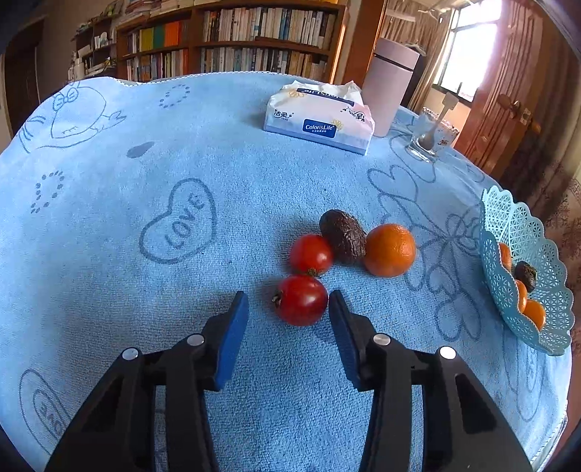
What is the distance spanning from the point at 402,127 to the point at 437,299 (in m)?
0.35

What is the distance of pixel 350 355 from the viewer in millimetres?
76

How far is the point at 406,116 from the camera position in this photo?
390 mm

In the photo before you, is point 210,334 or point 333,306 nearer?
point 210,334

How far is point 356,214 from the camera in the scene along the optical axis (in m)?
0.19

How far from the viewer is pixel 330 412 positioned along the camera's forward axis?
0.09 metres

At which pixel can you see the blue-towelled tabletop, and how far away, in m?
(142, 290), 0.115 m

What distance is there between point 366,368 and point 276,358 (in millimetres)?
57

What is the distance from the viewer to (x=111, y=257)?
12.2 cm

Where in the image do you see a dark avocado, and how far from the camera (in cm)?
[342, 236], 13.3 cm

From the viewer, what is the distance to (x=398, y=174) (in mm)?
241

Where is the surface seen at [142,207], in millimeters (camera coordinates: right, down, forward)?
(-117, -23, 152)

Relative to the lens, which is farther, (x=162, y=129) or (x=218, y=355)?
(x=162, y=129)

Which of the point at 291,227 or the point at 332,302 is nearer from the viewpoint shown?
the point at 332,302

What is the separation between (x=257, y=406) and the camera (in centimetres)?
9.0

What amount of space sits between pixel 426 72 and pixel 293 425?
483.4cm

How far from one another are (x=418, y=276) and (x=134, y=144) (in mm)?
314

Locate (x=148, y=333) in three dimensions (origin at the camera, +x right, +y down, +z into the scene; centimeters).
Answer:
(-7.9, 5.4, 10.1)

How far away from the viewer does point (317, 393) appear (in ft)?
0.33
